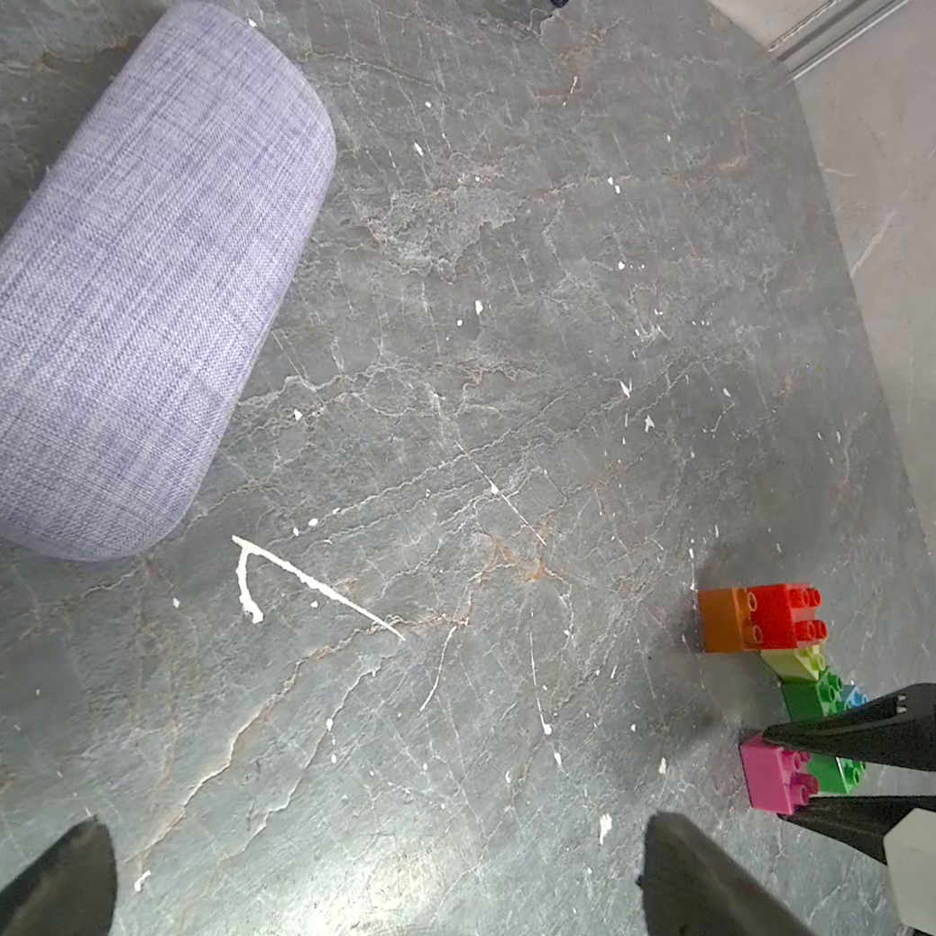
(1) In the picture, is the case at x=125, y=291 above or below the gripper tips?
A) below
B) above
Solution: B)
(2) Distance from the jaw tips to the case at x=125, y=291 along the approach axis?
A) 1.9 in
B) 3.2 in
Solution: B)
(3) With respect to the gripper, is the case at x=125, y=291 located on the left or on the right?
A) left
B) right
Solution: A)
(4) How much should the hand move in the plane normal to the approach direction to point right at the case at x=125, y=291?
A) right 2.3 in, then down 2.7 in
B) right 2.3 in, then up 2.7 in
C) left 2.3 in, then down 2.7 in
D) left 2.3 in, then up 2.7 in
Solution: D)
